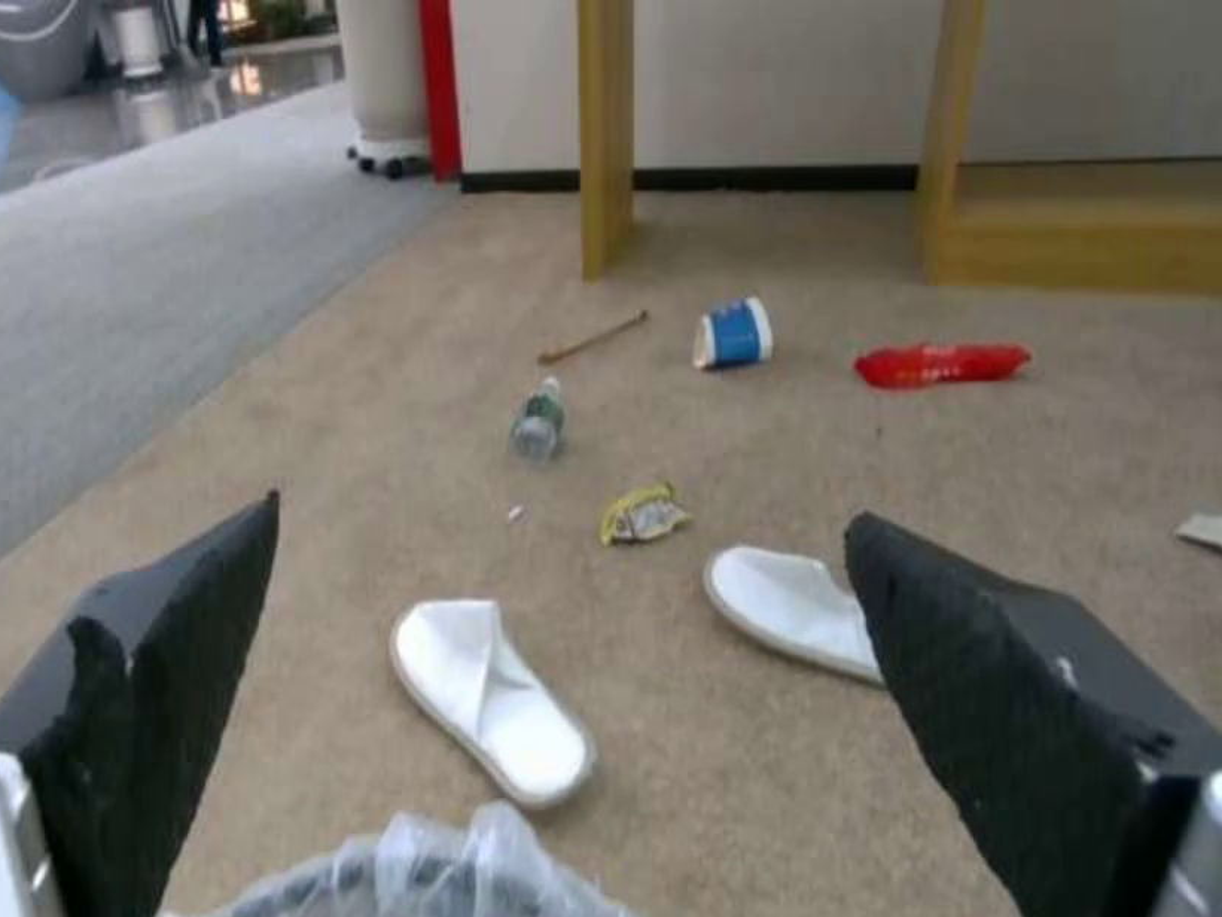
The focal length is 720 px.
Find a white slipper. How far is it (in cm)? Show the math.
Position in the image: (457, 660)
Endpoints: (447, 731), (532, 671)
Size in the image = √((532 − 447)² + (731 − 671)²) = 104 px
Physical size ≈ 9.1 cm
Depth = focal length × physical size ÷ size in the image = 720 × 9.1 ÷ 104 = 63.0 cm
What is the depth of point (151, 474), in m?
1.09
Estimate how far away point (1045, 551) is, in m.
0.76
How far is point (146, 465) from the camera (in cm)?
111.1
